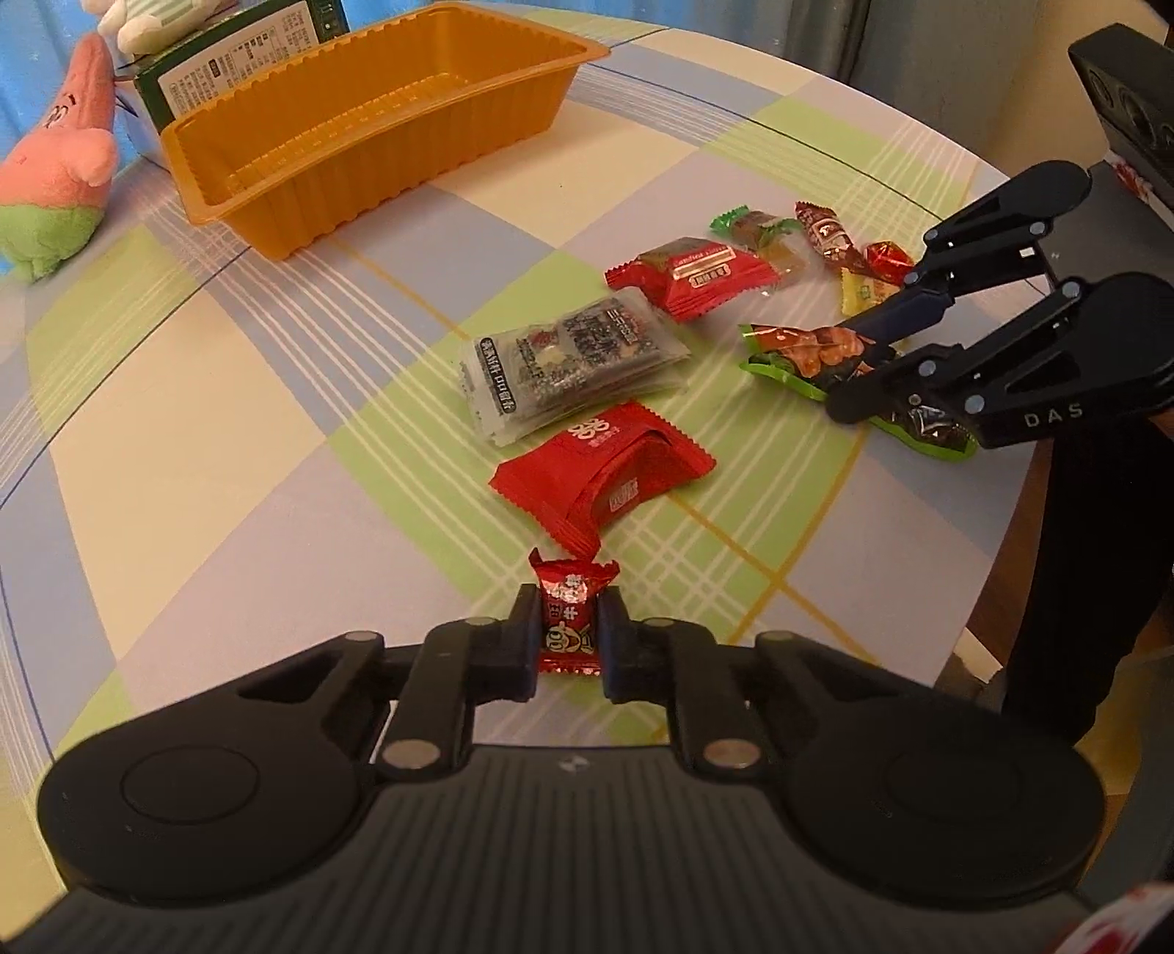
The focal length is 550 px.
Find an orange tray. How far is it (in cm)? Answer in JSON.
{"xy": [366, 158], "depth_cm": 24.8}
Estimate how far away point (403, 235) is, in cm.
27.9
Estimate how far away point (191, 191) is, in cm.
21.6
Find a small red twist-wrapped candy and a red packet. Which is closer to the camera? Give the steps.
Small red twist-wrapped candy: pixel (571, 616), depth: about 14.5 cm
Red packet: pixel (602, 470), depth: about 17.5 cm
Depths: 14.5 < 17.5
Closer to the camera: small red twist-wrapped candy
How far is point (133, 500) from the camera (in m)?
0.204
